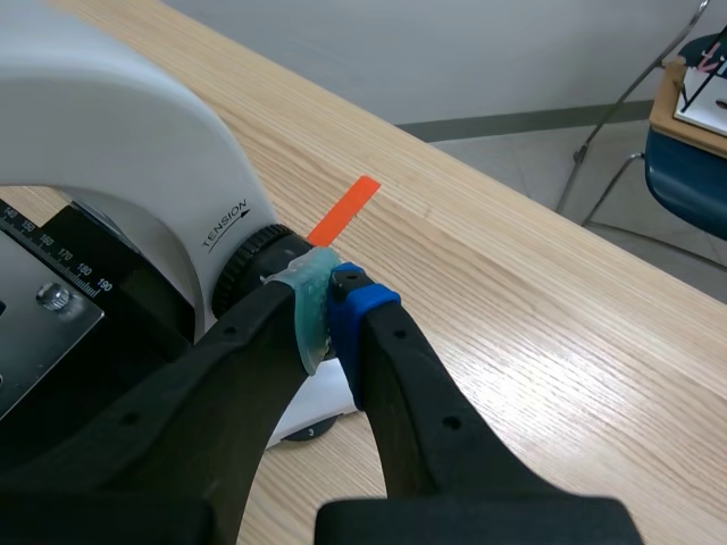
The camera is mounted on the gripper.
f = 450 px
How far away does the black knob located at (253, 267) sit from the point where this was shot, in centimeters? Roughly is fine.
Answer: About 19 cm
What distance is the spot at pixel (456, 446) from the camera at, in centimeters? Roughly is fine.
Answer: About 6 cm
Could you check if the spot at pixel (354, 44) is closer to the camera than 63 cm? (yes/no)
Answer: No
Give me the depth of the spot at pixel (489, 383). (Unit: centimeters) Roughly is fine.
Answer: About 32 cm
What distance separates the spot at pixel (422, 41) from the camera, in centimeters? Roughly is fine.
Answer: About 106 cm
depth of the spot at pixel (412, 337)
(Unit: centimeters) Roughly is fine.
Answer: About 9 cm
